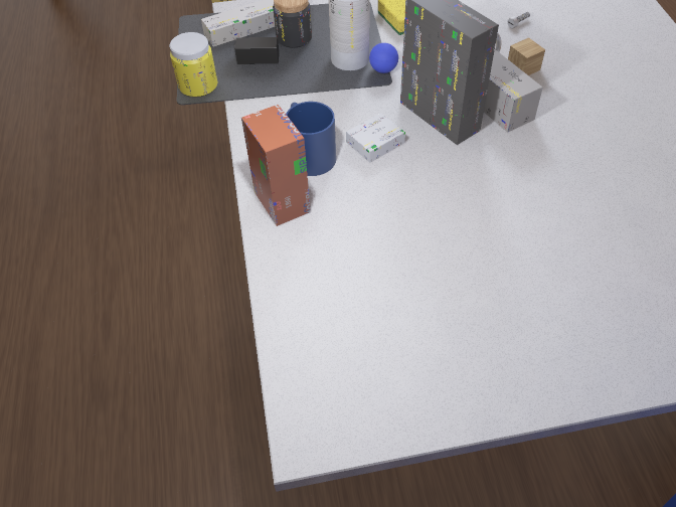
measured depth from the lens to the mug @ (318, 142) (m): 1.13
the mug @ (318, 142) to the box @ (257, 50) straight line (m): 0.34
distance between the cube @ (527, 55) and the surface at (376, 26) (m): 0.33
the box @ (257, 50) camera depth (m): 1.36
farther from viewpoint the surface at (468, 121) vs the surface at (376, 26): surface at (376, 26)
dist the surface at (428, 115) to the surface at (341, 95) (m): 0.18
